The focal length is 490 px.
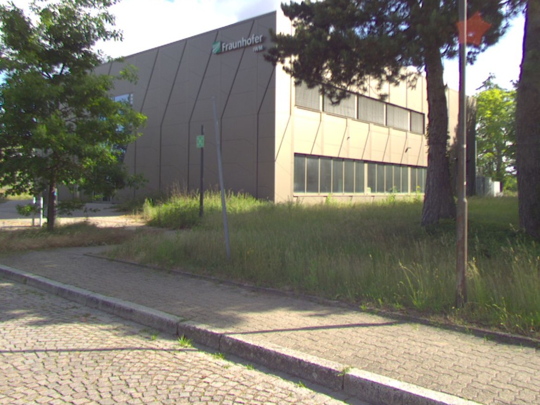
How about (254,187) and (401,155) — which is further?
(401,155)

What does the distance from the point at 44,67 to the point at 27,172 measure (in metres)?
2.90

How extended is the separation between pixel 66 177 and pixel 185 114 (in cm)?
1646

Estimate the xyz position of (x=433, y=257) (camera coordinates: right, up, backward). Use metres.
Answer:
(2.82, -0.91, -8.48)

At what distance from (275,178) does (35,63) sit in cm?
1372

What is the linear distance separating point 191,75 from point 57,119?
58.4 ft

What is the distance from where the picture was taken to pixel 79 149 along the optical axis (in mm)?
12058

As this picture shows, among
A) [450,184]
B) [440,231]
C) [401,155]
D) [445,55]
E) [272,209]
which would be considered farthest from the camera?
[401,155]

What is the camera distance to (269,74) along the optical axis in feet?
79.7

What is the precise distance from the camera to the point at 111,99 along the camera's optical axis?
594 inches

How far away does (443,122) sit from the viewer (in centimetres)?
1338

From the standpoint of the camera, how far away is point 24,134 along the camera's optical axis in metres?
11.9

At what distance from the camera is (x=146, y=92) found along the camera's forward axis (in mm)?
31116

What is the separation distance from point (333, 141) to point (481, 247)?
19.1 metres

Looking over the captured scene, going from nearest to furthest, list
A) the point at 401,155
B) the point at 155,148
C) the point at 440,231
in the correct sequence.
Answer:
the point at 440,231 → the point at 155,148 → the point at 401,155

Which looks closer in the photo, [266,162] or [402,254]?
[402,254]

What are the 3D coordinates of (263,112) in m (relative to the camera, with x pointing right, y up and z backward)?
(-0.31, 4.44, -24.47)

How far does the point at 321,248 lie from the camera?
8843 millimetres

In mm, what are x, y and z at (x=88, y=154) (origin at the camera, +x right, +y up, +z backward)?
(-4534, 1188, -12055)

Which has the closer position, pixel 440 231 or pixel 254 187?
pixel 440 231

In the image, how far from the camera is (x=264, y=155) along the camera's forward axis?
24.5 meters

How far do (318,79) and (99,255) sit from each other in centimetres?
697

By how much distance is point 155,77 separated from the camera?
3039cm
